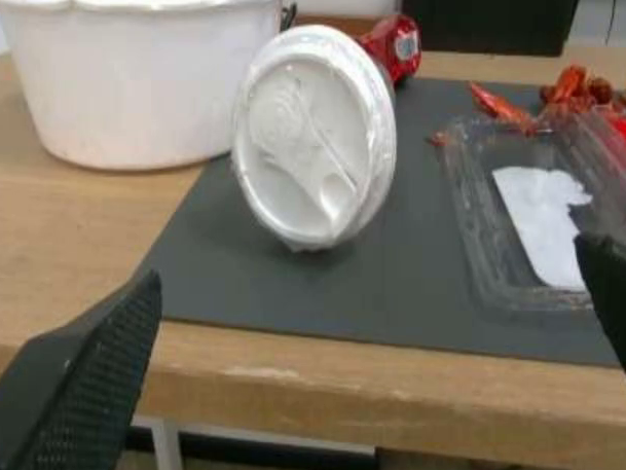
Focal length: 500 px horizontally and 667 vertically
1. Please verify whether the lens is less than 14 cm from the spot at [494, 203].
no
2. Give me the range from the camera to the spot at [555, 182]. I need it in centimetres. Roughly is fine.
33 cm
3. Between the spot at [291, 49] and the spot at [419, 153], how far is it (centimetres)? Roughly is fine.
18 cm
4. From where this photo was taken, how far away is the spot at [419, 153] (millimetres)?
394 mm
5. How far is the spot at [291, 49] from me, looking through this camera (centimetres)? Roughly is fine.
24 cm
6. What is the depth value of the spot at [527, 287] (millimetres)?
233 mm
